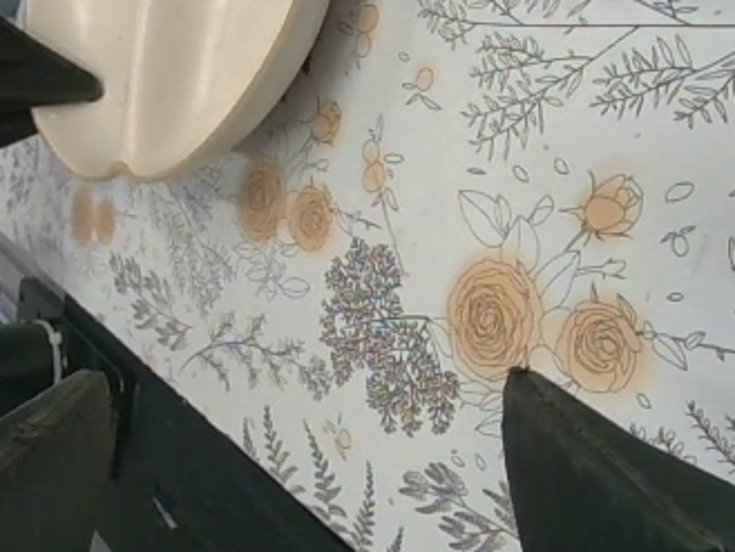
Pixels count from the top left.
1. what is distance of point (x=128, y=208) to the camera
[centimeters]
Point (x=128, y=208) appears at a camera distance of 50.2 cm.
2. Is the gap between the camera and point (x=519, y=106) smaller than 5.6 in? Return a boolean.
false
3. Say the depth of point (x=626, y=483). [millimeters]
The distance between the lens and point (x=626, y=483) is 95 mm.
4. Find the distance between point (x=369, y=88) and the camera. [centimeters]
Point (x=369, y=88) lies at roughly 33.3 cm from the camera.
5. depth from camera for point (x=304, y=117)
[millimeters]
In camera coordinates, point (x=304, y=117) has a depth of 366 mm.
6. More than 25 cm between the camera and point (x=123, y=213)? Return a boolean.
true
